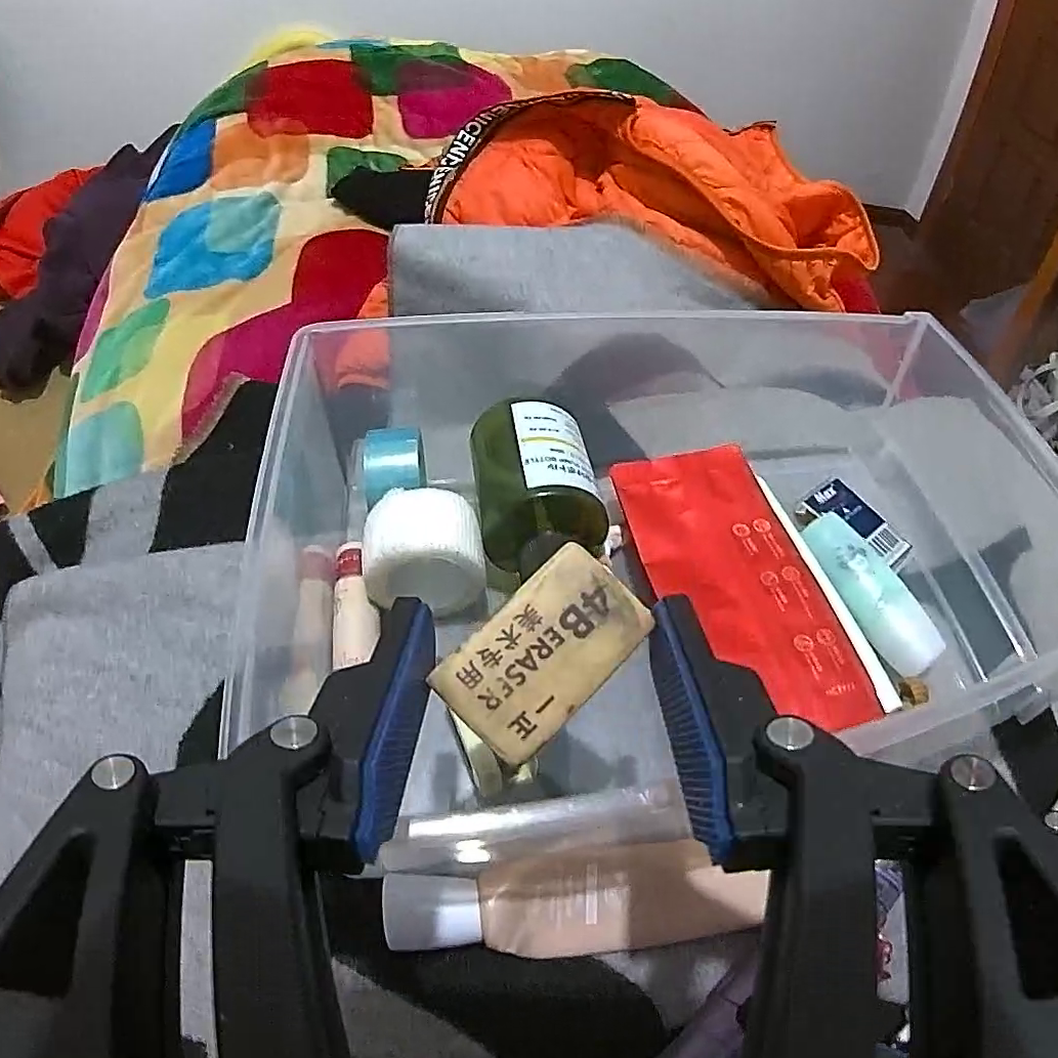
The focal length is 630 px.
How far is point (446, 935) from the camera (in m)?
0.113
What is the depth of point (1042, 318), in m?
1.067
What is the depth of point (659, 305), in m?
0.380
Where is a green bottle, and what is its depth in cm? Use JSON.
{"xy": [532, 465], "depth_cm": 19.6}
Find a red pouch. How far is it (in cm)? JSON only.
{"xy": [702, 525], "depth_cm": 21.1}
